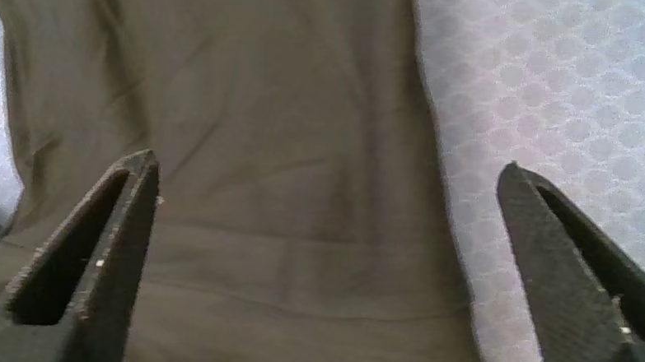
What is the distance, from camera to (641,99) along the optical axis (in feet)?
0.478

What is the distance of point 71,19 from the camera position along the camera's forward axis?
0.189 meters

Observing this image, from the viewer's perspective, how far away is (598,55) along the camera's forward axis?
14.8 cm

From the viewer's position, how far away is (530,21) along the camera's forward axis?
0.153 meters

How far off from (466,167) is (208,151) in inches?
3.22

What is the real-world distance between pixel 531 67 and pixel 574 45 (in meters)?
0.012

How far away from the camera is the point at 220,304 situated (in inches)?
6.66

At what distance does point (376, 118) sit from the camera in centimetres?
16.0

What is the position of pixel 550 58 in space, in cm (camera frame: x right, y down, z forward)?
(6.3, -3.4, 15.2)

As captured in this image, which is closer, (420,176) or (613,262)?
(613,262)

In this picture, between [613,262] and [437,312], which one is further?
[437,312]

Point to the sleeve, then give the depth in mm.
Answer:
(216, 98), 175 mm

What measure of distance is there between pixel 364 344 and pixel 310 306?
0.78 inches

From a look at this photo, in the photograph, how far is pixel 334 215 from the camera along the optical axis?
0.163 metres

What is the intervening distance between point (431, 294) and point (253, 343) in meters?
0.059

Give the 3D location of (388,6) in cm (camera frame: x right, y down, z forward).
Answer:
(1.9, -5.1, 15.8)

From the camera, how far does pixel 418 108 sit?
0.520 feet
